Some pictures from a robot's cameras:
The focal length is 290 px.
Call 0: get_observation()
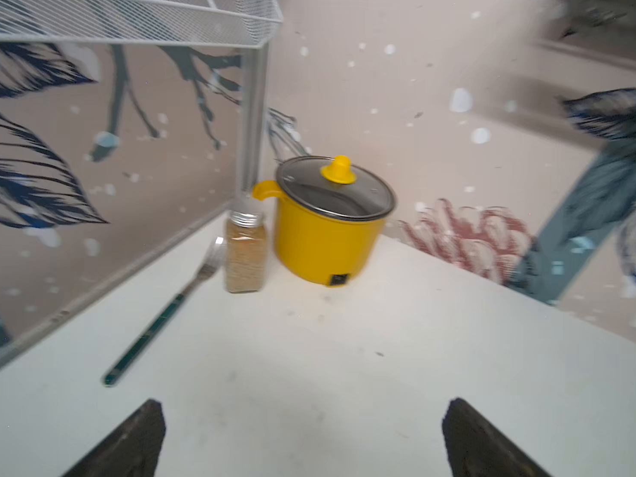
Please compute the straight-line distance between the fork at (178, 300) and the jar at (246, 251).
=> Roughly 0.104 m
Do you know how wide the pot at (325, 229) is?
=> Roughly 0.171 m
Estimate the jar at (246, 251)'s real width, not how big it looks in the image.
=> Roughly 0.049 m
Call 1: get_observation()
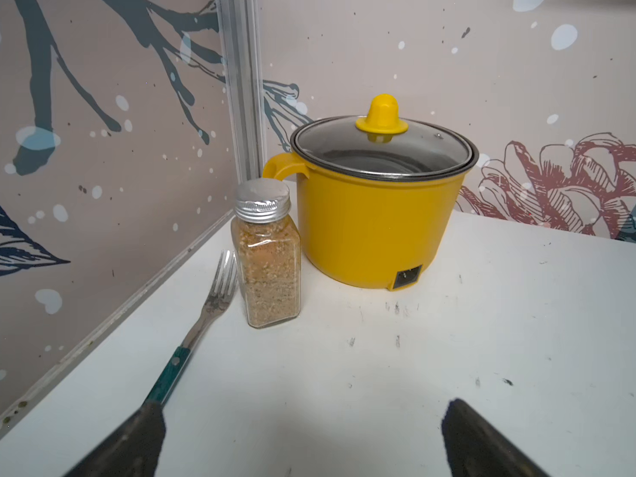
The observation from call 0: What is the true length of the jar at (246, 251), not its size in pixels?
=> Roughly 0.123 m
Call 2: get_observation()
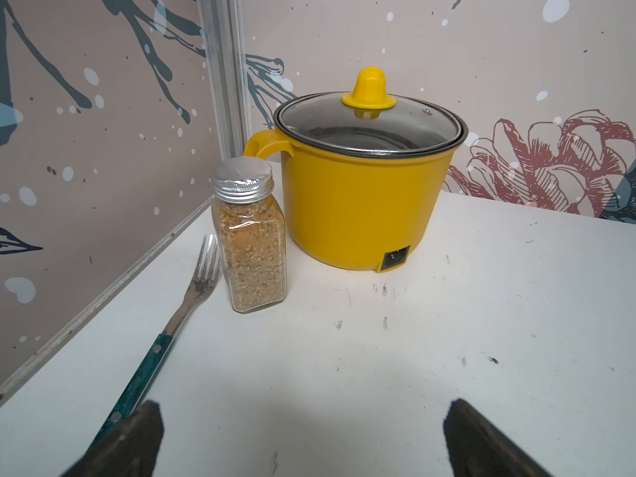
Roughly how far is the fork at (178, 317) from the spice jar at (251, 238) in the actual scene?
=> Roughly 0.101 m
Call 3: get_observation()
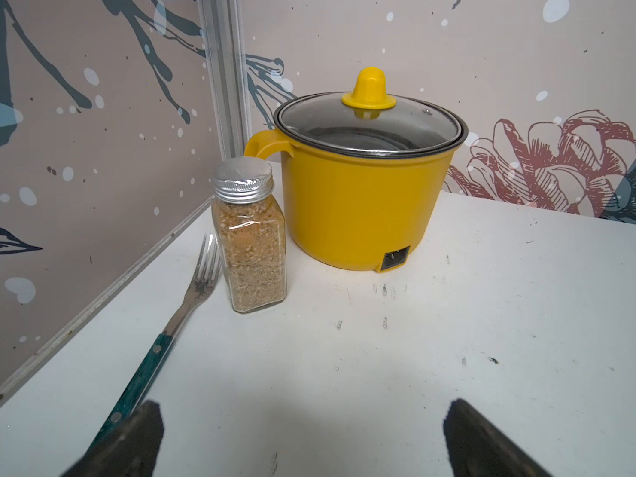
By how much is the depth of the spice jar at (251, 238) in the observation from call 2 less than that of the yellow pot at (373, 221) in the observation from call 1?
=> 0.037 m
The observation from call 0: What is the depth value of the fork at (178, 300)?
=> Roughly 0.358 m
